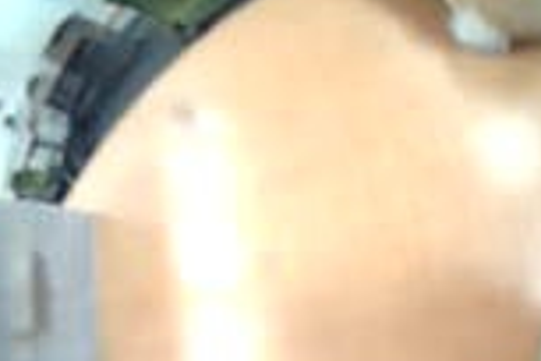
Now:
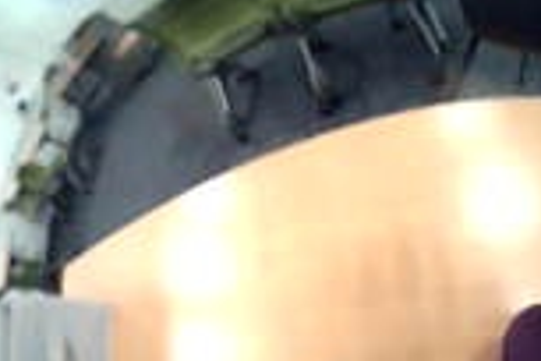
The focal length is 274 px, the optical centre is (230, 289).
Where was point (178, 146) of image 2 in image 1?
hidden
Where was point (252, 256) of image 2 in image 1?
[274, 45]
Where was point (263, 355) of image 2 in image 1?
[323, 138]
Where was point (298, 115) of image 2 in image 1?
hidden
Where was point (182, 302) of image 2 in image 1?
[183, 147]
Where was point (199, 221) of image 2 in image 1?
[198, 59]
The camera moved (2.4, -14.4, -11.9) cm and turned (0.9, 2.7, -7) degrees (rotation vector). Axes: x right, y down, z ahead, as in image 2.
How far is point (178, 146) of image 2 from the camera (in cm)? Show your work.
Match in image 1: hidden, so can't triangulate
Estimated depth: about 176.0 cm
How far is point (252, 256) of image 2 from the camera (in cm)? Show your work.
Match in image 1: (274, 45)
Lens distortion: too large to triangulate
Estimated depth: about 28.7 cm
